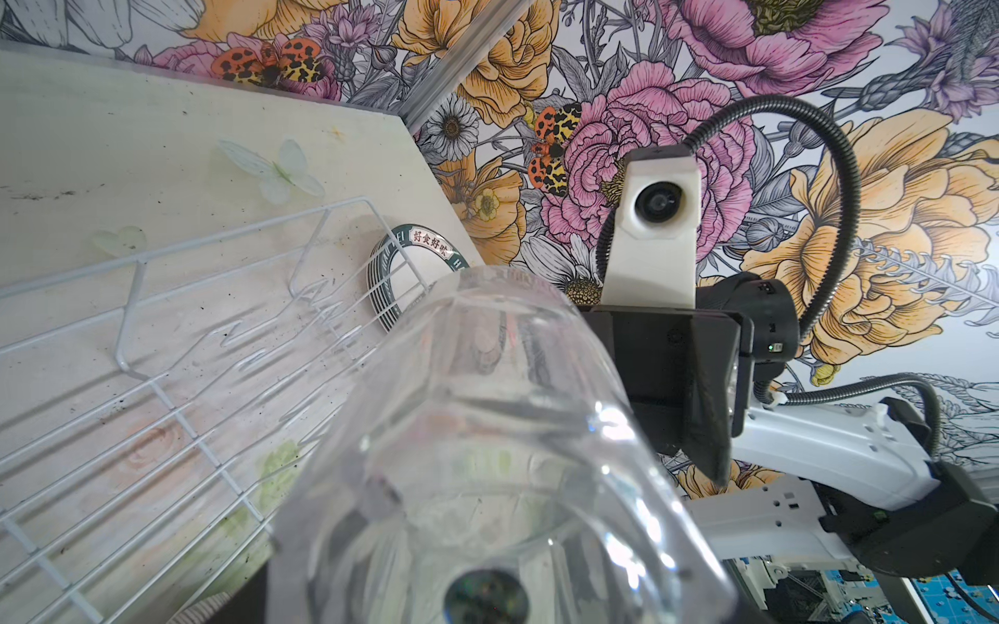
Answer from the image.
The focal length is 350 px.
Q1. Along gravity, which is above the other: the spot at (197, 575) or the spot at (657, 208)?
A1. spot at (657, 208)

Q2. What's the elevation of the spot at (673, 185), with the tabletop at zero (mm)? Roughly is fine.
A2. 355

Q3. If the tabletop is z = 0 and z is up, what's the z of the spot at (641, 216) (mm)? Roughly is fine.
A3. 337

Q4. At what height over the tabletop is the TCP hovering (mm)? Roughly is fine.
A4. 283

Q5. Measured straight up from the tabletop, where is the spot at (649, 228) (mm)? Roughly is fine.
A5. 338

